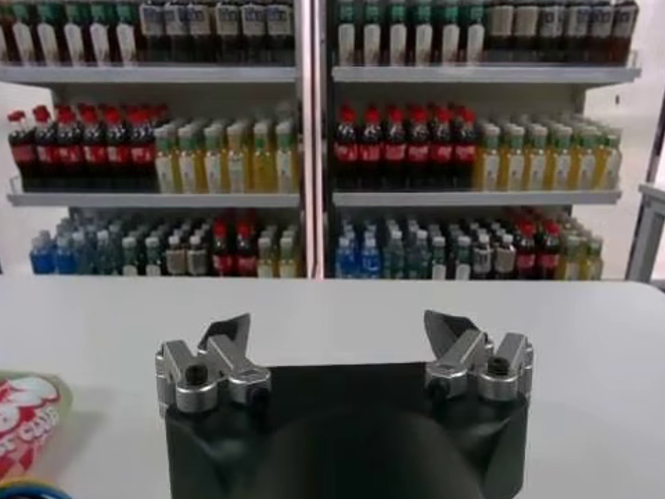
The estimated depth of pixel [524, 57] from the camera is 4.3 feet.
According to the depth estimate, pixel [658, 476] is 1.0 feet from the camera.
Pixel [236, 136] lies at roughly 4.5 feet from the camera.
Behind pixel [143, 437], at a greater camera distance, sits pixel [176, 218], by 4.4 feet.
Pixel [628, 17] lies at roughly 4.0 feet from the camera.
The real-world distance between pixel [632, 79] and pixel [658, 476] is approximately 4.3 feet.
